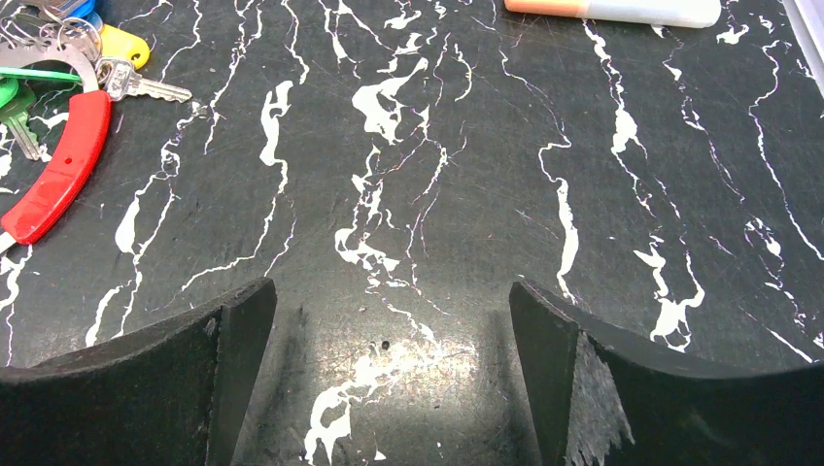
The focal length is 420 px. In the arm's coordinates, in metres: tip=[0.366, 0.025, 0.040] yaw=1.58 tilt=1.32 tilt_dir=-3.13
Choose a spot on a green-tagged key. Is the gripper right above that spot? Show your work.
Green-tagged key: pixel (24, 138)
Spot straight below the gripper: (393, 309)
Gap right in the image ≈ -0.183 m
Gap up in the image ≈ 0.086 m
Image right, in the arm's axes = (cos(yaw), sin(yaw)) = (cos(1.58), sin(1.58)) = (-0.009, 1.000)
Image up, in the arm's axes = (-sin(yaw), cos(yaw)) = (-1.000, -0.009)
Move = gap right × image right + gap up × image up = -0.183 × (-0.009, 1.000) + 0.086 × (-1.000, -0.009) = (-0.084, -0.184) m
Goal = tip + move = (0.366, 0.025) + (-0.084, -0.184) = (0.282, -0.159) m
Distance to move = √((-0.084)² + (-0.184)²) = 0.202 m
Lined up (within 0.02 m)? 0.202 ≥ 0.02, so no
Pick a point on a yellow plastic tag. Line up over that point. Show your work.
Yellow plastic tag: pixel (124, 46)
Spot straight below the gripper: (393, 309)
Gap right in the image ≈ -0.148 m
Gap up in the image ≈ 0.144 m
Image right, in the arm's axes = (cos(yaw), sin(yaw)) = (cos(1.58), sin(1.58)) = (-0.009, 1.000)
Image up, in the arm's axes = (-sin(yaw), cos(yaw)) = (-1.000, -0.009)
Move = gap right × image right + gap up × image up = -0.148 × (-0.009, 1.000) + 0.144 × (-1.000, -0.009) = (-0.143, -0.149) m
Goal = tip + move = (0.366, 0.025) + (-0.143, -0.149) = (0.223, -0.124) m
Distance to move = √((-0.143)² + (-0.149)²) = 0.207 m
Lined up before the move (within 0.02 m)? 0.207 ≥ 0.02, so no
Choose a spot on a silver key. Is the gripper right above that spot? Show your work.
Silver key: pixel (124, 83)
Spot straight below the gripper: (393, 309)
Gap right in the image ≈ -0.143 m
Gap up in the image ≈ 0.119 m
Image right, in the arm's axes = (cos(yaw), sin(yaw)) = (cos(1.58), sin(1.58)) = (-0.009, 1.000)
Image up, in the arm's axes = (-sin(yaw), cos(yaw)) = (-1.000, -0.009)
Move = gap right × image right + gap up × image up = -0.143 × (-0.009, 1.000) + 0.119 × (-1.000, -0.009) = (-0.118, -0.144) m
Goal = tip + move = (0.366, 0.025) + (-0.118, -0.144) = (0.248, -0.119) m
Distance to move = √((-0.118)² + (-0.144)²) = 0.186 m
Lined up (within 0.02 m)? 0.186 ≥ 0.02, so no
